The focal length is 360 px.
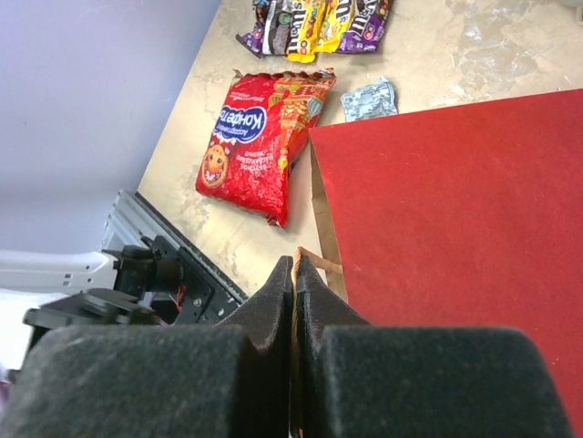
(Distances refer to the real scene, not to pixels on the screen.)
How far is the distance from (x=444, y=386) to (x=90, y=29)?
795 millimetres

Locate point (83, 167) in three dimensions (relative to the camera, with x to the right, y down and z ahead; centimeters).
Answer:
(-44.1, -11.6, 72.9)

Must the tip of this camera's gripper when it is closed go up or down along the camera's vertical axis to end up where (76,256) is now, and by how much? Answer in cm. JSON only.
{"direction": "down", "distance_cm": 3.0}

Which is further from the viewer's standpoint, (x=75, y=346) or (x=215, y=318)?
(x=215, y=318)

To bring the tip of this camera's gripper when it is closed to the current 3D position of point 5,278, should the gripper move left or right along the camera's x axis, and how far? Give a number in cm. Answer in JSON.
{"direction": "left", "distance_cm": 33.9}

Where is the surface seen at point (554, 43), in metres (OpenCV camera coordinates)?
(0.278, -0.195, 0.383)

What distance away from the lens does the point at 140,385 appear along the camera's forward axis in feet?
0.103

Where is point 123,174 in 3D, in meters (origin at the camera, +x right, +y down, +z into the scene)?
(-0.390, -0.110, 0.796)

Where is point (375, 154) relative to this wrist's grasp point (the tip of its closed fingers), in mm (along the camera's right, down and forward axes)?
(53, -61, 86)

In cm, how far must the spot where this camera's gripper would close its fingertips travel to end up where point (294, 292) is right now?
4.5

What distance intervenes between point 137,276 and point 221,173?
20.7 cm

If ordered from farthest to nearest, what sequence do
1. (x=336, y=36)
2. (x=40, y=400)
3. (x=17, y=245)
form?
1. (x=17, y=245)
2. (x=336, y=36)
3. (x=40, y=400)

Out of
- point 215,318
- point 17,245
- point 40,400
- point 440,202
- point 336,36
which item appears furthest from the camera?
point 17,245

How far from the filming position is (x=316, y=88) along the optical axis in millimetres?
506

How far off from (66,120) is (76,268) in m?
0.347

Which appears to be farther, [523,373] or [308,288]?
[308,288]

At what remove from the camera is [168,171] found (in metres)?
0.745

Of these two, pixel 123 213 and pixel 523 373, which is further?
pixel 123 213

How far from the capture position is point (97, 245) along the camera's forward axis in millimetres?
831

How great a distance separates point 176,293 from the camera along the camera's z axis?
641 mm

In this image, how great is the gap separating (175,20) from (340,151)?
666mm

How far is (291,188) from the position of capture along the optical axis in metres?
0.553

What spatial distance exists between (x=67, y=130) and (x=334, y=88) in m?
0.515

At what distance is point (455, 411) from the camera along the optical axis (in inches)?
1.17

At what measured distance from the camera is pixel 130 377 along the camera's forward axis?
1.25 inches

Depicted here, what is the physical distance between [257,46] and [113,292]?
0.489 m

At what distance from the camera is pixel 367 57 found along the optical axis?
513mm
